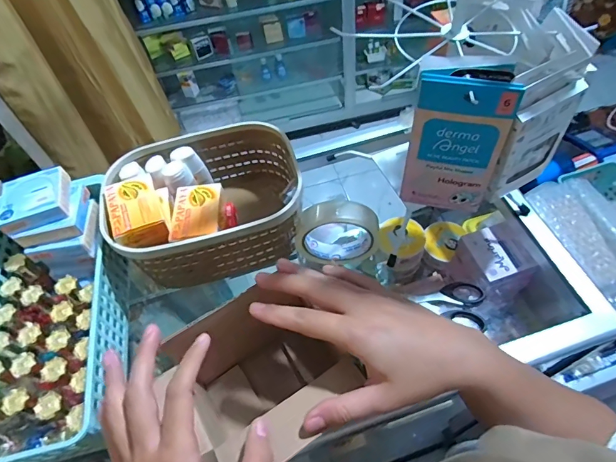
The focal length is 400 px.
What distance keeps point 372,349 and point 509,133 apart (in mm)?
213

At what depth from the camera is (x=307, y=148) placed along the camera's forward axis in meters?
2.156

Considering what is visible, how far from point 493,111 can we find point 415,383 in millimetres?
220

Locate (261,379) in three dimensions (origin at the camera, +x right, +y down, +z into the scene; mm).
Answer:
(-48, 154, 415)

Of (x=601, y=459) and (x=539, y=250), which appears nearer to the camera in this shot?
(x=601, y=459)

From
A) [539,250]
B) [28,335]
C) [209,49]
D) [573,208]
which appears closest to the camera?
[28,335]

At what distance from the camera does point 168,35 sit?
1.667 m

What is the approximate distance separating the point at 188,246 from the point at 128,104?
3.664ft

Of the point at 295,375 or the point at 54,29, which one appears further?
the point at 54,29

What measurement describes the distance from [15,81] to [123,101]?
1.441ft

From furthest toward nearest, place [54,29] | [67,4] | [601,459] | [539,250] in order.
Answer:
[67,4] → [54,29] → [539,250] → [601,459]

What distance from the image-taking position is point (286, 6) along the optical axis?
1666 millimetres

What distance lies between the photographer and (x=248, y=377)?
1.369 ft

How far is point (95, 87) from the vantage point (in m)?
1.104

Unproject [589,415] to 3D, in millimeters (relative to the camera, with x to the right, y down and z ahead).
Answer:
(259, 170, 353)

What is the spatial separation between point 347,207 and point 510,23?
23.2 cm

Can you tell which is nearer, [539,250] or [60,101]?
[539,250]

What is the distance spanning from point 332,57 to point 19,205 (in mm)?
1672

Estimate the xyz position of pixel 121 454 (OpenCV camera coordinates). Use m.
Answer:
(-0.132, 0.159, 0.288)

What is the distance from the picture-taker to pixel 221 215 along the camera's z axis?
46.0cm

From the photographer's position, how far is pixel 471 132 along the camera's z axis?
0.335 meters

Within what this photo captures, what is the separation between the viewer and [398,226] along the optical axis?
2.162 feet

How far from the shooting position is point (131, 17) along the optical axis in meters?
1.581
